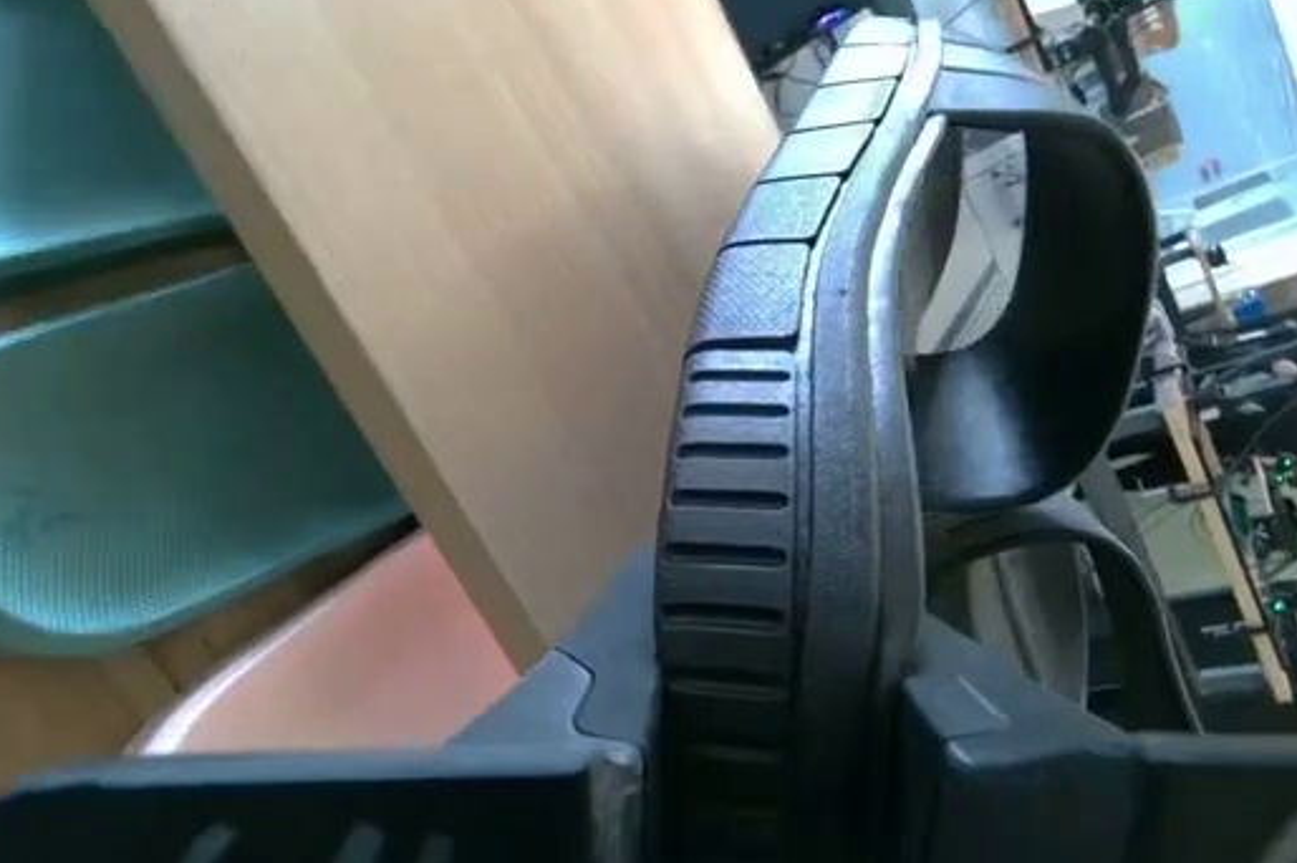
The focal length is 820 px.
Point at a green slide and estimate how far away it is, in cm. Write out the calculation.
Location: (127, 465)
Opposite edges: (48, 323), (183, 622)
Apparent span = √((183 - 48)² + (622 - 323)²) = 328 px
Real span ≈ 8.1 cm
Distance = focal length × real span / apparent span = 820 × 8.1 / 328 = 20.2 cm
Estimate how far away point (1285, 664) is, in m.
3.143
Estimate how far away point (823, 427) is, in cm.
7.9
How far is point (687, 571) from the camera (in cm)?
7.4
